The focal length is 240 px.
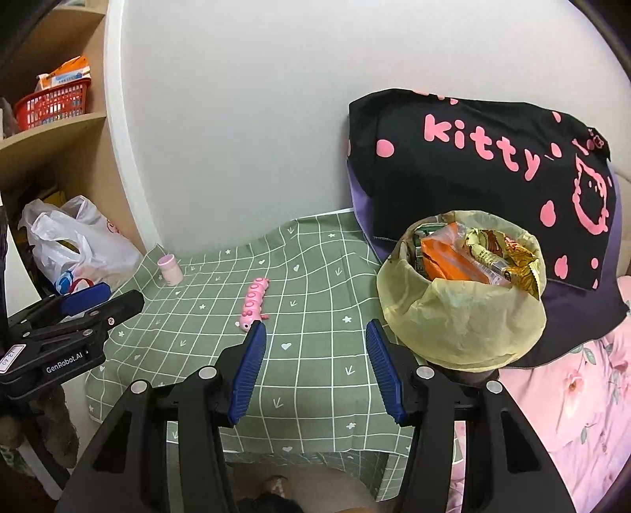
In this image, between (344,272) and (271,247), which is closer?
(344,272)

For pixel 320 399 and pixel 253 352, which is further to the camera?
pixel 320 399

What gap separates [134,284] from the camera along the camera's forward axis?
46.0cm

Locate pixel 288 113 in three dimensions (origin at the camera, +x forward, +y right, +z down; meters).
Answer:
(0.445, -0.055, -0.321)

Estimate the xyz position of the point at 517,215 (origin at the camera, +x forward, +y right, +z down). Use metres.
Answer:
(0.368, 0.417, -0.103)

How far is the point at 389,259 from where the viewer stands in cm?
37.7

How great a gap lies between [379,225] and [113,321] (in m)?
0.433

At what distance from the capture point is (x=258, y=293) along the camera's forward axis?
0.440 meters

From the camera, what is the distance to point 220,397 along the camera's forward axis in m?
0.069

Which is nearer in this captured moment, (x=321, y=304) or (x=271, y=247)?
(x=321, y=304)

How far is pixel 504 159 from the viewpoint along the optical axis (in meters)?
0.339

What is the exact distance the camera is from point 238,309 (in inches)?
17.45

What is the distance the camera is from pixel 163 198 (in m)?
0.547

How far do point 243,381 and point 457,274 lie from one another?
279mm

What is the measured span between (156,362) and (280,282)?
29.4cm

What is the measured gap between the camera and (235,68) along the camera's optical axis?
38.3 centimetres

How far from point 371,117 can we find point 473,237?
11.77 inches

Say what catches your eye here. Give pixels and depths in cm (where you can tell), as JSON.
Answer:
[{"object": "small pink bottle", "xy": [170, 269], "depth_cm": 52.6}, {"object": "pink caterpillar toy", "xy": [254, 300], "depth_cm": 42.4}, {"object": "red basket", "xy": [51, 102]}, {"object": "yellow bag", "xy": [461, 315], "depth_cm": 22.2}, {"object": "green checked tablecloth", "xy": [315, 276], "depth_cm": 47.6}]
